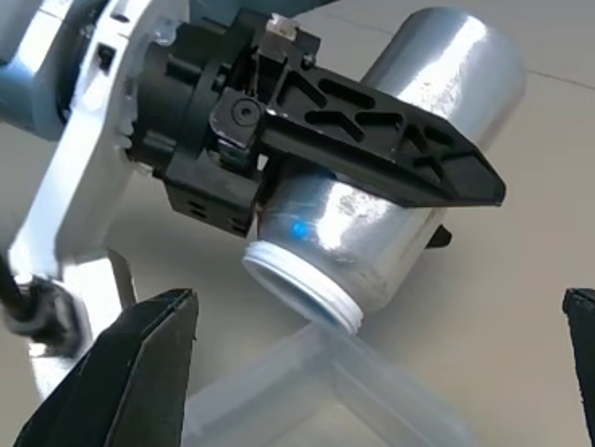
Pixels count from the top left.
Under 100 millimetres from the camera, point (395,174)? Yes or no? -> No
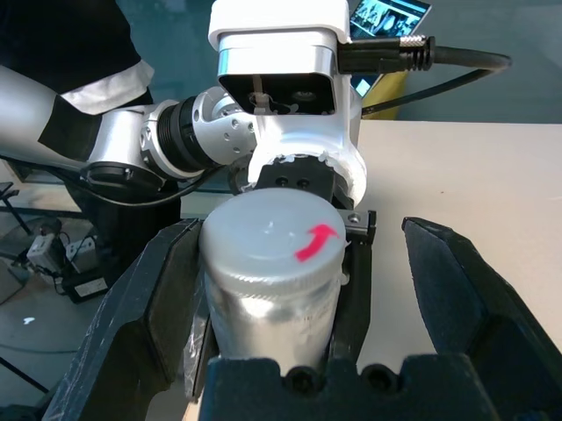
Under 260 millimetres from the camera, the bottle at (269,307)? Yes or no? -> Yes
